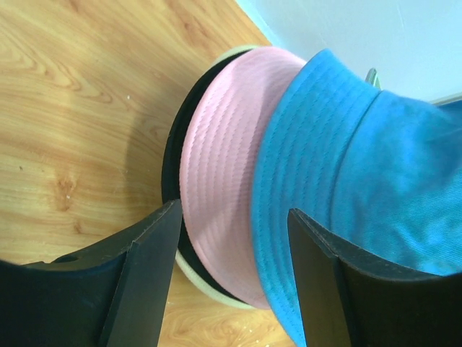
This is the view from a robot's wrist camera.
Query: So how far away from us is the cream hat at pixel <198, 285> in this picture?
A: 17.9 in
B: 32.0 in
C: 57.3 in
D: 10.0 in
Result: D: 10.0 in
Query: how much further forward from the jaw tips to the black hat at pixel <172, 163>
A: 2.1 in
B: 3.3 in
Result: A: 2.1 in
Query: In this wrist-cam shot, is the black hat at pixel <172, 163> on the left or the right side of the fingers?
A: left
B: right
Result: A: left
Query: Camera view: the cream hat at pixel <198, 285> left or right of the gripper?
A: right
B: left
Result: B: left
